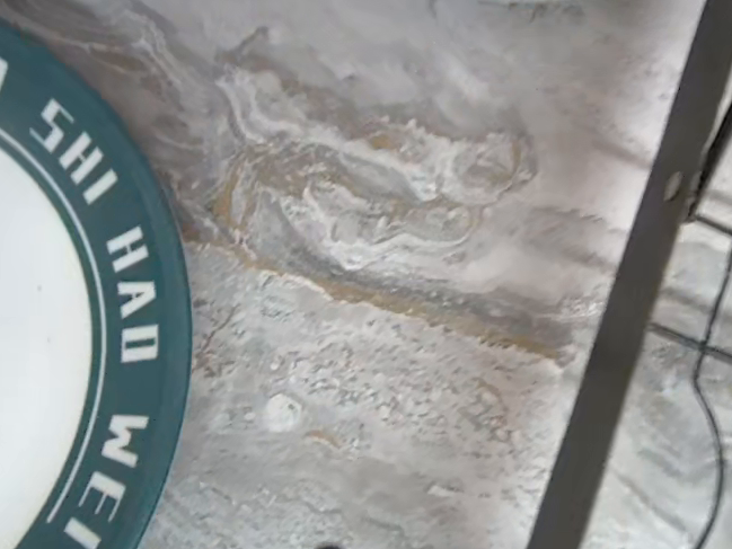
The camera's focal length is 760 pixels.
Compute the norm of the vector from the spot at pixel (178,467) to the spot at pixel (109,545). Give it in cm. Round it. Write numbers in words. Three centimetres
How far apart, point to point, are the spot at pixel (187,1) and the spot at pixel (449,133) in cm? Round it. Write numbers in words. Nine centimetres
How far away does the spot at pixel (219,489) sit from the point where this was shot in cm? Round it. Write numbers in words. Twenty-six centimetres
